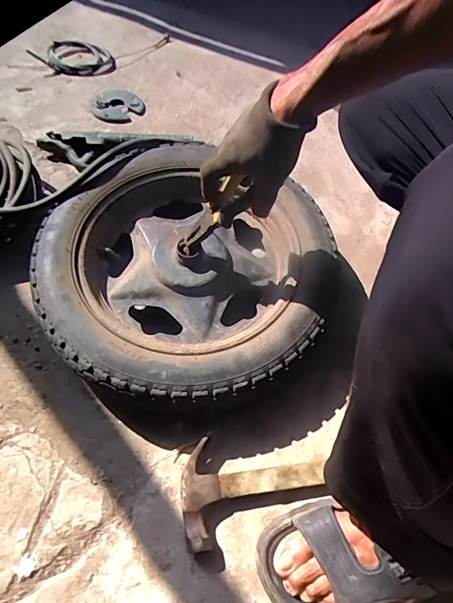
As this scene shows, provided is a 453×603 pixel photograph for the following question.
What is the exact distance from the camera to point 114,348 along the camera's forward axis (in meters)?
0.500

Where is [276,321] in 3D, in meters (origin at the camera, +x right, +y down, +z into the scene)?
(0.066, 0.027, 0.529)

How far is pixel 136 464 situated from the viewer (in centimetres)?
51.8

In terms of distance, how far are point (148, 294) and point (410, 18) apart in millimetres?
429

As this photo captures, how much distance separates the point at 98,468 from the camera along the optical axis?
0.513 m

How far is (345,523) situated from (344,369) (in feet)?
0.733

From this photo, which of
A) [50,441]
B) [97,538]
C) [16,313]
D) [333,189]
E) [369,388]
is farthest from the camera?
[333,189]

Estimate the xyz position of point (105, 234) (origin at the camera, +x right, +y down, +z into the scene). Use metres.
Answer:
(-0.185, -0.103, 0.613)

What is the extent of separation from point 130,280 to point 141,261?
1.48 inches

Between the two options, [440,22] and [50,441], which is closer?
[440,22]

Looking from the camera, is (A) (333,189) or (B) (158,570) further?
(A) (333,189)

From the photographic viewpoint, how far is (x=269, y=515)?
47.9 centimetres

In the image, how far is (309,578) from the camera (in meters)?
0.418

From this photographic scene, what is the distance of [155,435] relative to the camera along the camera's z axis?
1.735 ft

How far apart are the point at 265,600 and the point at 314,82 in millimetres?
540

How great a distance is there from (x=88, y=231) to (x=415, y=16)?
465 mm

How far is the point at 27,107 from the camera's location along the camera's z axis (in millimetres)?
868

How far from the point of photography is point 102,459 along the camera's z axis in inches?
20.43

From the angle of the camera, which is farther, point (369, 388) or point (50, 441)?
point (50, 441)

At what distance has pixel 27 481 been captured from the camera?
1.624ft

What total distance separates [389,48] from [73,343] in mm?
461

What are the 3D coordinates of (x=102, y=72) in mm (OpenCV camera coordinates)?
(-297, -552, 968)

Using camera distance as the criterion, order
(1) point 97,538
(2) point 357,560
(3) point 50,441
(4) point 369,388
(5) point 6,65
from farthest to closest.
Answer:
(5) point 6,65 > (3) point 50,441 > (1) point 97,538 > (2) point 357,560 > (4) point 369,388
